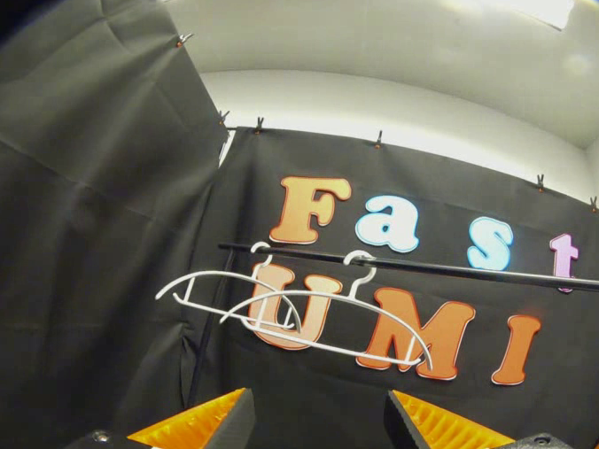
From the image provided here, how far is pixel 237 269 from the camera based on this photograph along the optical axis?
3.767ft

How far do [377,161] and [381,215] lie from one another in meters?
0.308

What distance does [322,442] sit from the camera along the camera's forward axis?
761 millimetres

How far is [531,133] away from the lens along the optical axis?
1.866 meters

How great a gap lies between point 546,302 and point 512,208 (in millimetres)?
471

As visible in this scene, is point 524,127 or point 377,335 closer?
point 377,335

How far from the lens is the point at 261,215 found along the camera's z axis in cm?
117.9

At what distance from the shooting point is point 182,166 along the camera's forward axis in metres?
0.904

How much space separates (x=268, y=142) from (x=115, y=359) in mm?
1235

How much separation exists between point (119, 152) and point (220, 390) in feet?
3.432

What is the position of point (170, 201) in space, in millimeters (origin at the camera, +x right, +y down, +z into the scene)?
(-423, -97, 866)

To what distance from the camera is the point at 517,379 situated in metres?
0.642

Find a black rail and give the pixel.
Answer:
[468,273]

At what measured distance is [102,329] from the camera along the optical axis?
21.61 inches

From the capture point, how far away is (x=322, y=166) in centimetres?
123.6

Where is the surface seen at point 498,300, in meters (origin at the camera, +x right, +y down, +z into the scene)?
(0.736, 0.297, 0.825)

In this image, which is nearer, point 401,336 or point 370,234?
point 401,336

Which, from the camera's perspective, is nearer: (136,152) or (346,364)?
(136,152)
